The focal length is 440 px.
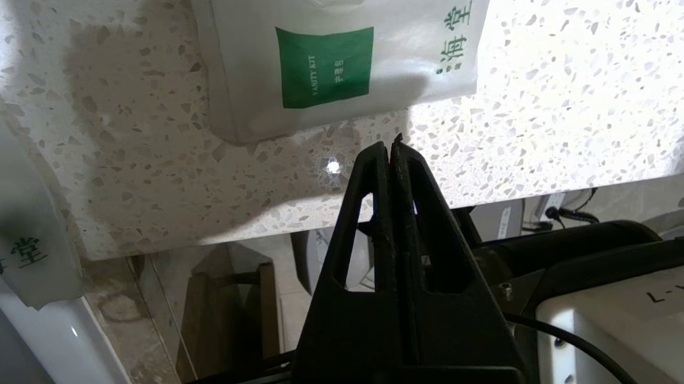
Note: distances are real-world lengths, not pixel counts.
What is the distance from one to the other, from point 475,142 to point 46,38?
154mm

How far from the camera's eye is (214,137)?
15.9 cm

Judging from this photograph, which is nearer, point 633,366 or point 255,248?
point 633,366

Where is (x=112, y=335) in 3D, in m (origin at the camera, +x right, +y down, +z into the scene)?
(-0.291, 0.183, 0.568)

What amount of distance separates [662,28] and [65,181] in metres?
0.232

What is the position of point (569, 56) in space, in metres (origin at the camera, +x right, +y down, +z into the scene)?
(0.088, -0.053, 0.167)

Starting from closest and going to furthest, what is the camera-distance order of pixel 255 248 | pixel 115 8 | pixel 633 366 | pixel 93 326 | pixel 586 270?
1. pixel 115 8
2. pixel 633 366
3. pixel 586 270
4. pixel 93 326
5. pixel 255 248

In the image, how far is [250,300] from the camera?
135.1 cm

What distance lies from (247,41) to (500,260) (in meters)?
0.357

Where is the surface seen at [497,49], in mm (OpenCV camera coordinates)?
(58, -53, 160)

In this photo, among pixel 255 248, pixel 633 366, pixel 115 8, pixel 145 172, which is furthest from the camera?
pixel 255 248

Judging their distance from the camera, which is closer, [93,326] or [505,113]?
[505,113]

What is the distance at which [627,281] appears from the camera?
33.3cm

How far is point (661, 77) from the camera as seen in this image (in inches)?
7.07

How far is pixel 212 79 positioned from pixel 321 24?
4.0 centimetres

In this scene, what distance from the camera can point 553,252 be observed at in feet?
1.369

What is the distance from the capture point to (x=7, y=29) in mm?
127

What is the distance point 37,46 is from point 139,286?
477 mm

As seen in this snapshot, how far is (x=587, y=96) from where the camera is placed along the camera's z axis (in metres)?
0.178

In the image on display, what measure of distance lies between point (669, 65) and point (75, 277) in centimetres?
25.0

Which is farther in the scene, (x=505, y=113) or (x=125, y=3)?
(x=505, y=113)

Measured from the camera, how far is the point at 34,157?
5.89 inches

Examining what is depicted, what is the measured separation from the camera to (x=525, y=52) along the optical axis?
163 mm
